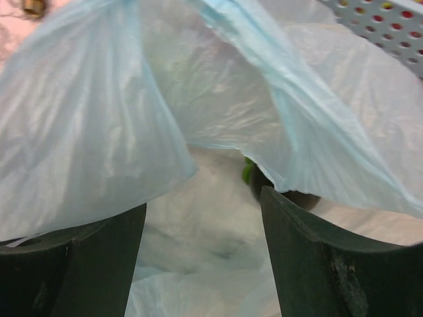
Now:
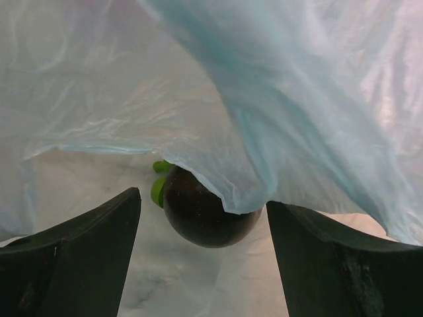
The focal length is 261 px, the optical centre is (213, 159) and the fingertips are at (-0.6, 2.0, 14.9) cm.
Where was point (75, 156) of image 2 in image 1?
[195, 150]
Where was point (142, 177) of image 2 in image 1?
[236, 166]
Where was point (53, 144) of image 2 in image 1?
[186, 141]
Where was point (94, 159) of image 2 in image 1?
[207, 152]
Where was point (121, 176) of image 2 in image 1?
[223, 164]
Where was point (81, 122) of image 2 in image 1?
[203, 127]
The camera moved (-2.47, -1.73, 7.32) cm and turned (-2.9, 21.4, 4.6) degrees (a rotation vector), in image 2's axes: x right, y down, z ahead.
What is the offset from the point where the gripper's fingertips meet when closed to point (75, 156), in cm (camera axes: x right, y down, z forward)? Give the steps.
In image 1: (195, 150)
Lens distortion: small, but the point shifts too little to triangulate reliably
Estimated depth ≈ 18.0 cm
Right of the camera ≈ -9.7 cm
Down from the camera ≈ -0.2 cm
From the fingertips = (right, down, depth) − fingertips = (-9.7, -0.2, 18.0) − (-0.6, 2.0, 14.9) = (-9.1, -2.2, 3.1) cm
Between the fingers? no
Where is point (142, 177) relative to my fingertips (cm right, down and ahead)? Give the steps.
In image 1: (236, 166)
Lens distortion: small
Without the rotation = (236, 166) rotated by (2.9, -21.4, -4.6) degrees = (136, 155)
Shift in y = 155 − 177 = -22 px
Pixels from centre = 155 − 159 = -4 px
Depth = (focal length × move down − pixels from centre × move ahead) ÷ shift = (261 × (-1.73) − (-4) × 7.32) ÷ (-22) = (-451.53 − (-29.28)) ÷ (-22) = -422.25 ÷ (-22) = 19.2 cm
Right of the camera = (x − centre x) × depth ÷ focal length = (142 − 213) × 19.2 ÷ 261 = -5.2 cm
Down from the camera = (y − centre y) × depth ÷ focal length = (177 − 159) × 19.2 ÷ 261 = 1.3 cm
From the fingertips = (right, down, depth) − fingertips = (-5.2, 1.3, 19.2) − (-0.6, 2.0, 14.9) = (-4.6, -0.7, 4.3) cm
Between the fingers? no
